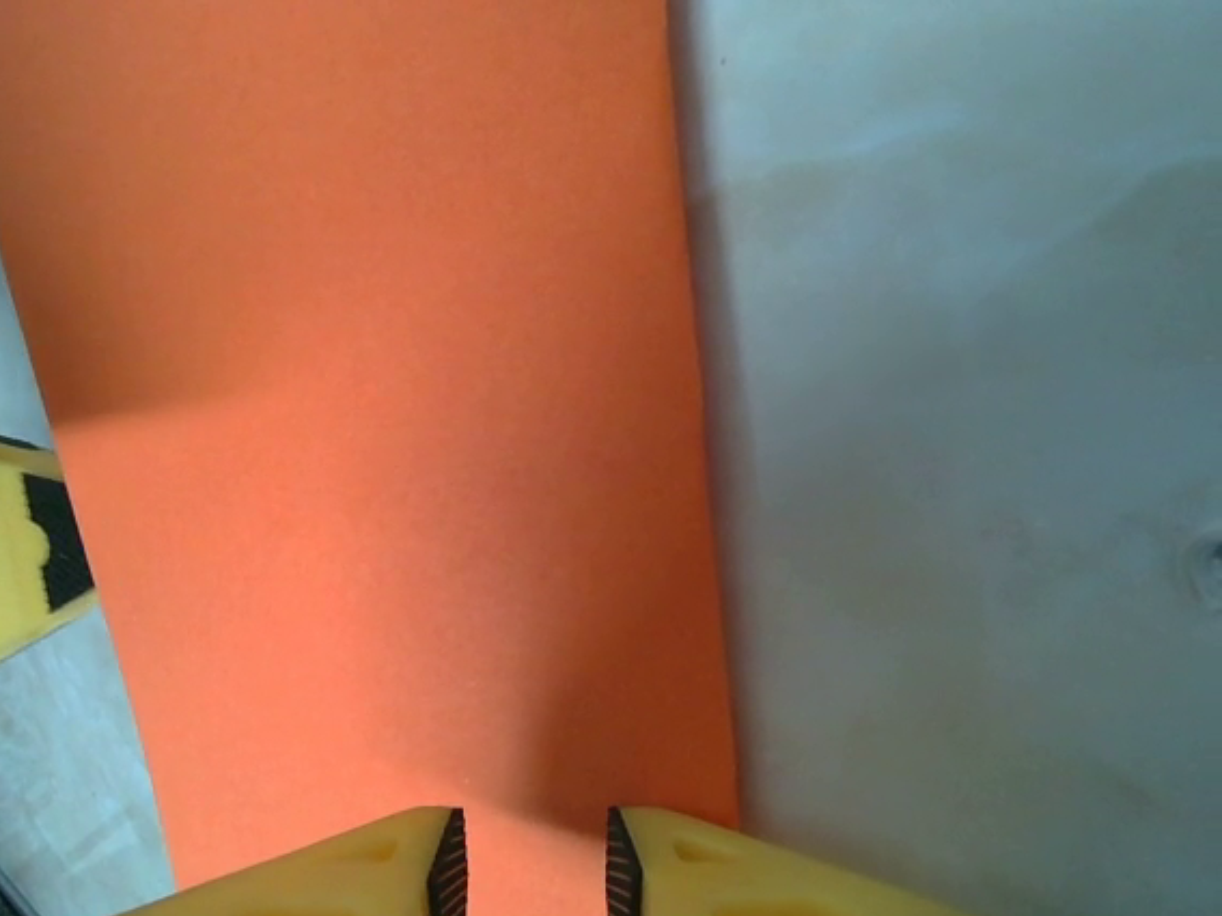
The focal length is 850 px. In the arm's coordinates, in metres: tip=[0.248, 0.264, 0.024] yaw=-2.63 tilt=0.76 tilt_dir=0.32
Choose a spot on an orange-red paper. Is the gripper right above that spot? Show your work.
Orange-red paper: pixel (348, 274)
Going straight down, the gripper lands at: (582, 814)
Offset right in the image ≈ -0.032 m
Offset up in the image ≈ 0.059 m
Image right, in the arm's axes = (cos(yaw), sin(yaw)) = (cos(-2.63), sin(-2.63)) = (-0.872, -0.490)
Image up, in the arm's axes = (-sin(yaw), cos(yaw)) = (0.490, -0.872)
Move = offset right × image right + offset up × image up = -0.032 × (-0.872, -0.490) + 0.059 × (0.490, -0.872) = (0.057, -0.036) m
Goal = tip + move = (0.248, 0.264) + (0.057, -0.036) = (0.305, 0.228) m
Length of the move = √(0.057² + (-0.036)²) = 0.067 m
Lined up (within 0.02 m)? 0.067 ≥ 0.02, so no
